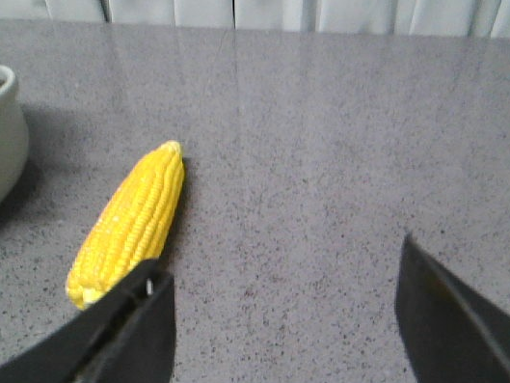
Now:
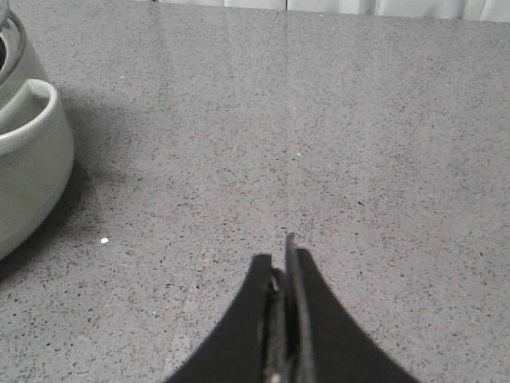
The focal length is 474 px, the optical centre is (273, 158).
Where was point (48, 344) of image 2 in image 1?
[4, 312]
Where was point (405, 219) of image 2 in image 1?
[345, 192]
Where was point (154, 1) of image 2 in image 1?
[107, 21]
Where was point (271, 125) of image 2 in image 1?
[221, 121]
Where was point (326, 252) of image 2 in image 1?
[274, 221]
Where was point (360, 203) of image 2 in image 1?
[304, 180]
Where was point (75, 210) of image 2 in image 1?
[30, 198]
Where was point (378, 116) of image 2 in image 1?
[320, 111]
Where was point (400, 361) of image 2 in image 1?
[342, 304]
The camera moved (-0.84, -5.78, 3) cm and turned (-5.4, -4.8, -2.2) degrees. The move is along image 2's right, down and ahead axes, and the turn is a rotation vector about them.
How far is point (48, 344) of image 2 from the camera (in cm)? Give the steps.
Match in image 1: (4, 312)
Lens distortion: small
Corrected for the turn = (4, 312) rotated by (5.4, 4.8, 2.2) degrees = (55, 250)
Shift in y = 250 − 344 = -94 px
Pixels from centre = 250 − 158 = 92 px
Depth = (focal length × move down − pixels from centre × move ahead) / shift = (474 × (-5.78) − 92 × 3) / (-94) = (-2739.72 − 276) / (-94) = -3015.72 / (-94) = 32.1 cm
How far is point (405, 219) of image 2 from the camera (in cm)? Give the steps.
Match in image 1: (345, 192)
Lens distortion: small
Corrected for the turn = (345, 192) rotated by (5.4, 4.8, 2.2) degrees = (385, 151)
Shift in y = 151 − 219 = -68 px
Pixels from centre = 151 − 158 = -7 px
Depth = (focal length × move down − pixels from centre × move ahead) / shift = (474 × (-5.78) − (-7) × 3) / (-68) = (-2739.72 − (-21)) / (-68) = -2718.72 / (-68) = 40.0 cm
